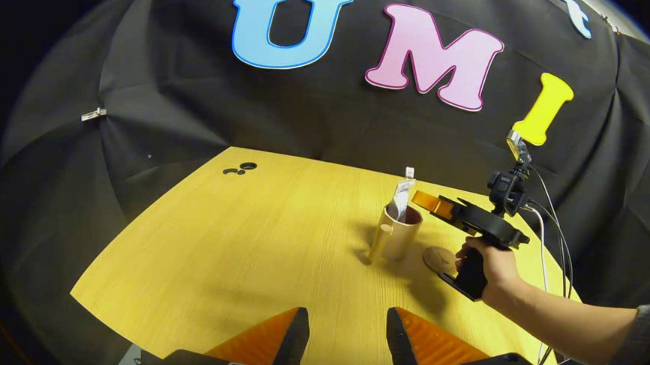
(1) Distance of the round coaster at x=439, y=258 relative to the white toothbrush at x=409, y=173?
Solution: Straight line: 0.217 metres.
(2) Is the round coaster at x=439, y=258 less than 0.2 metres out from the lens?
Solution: no
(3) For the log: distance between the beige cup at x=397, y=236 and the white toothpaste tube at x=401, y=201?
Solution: They're about 0.074 metres apart.
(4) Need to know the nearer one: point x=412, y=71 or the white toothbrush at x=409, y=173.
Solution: Pretty sure it's the white toothbrush at x=409, y=173.
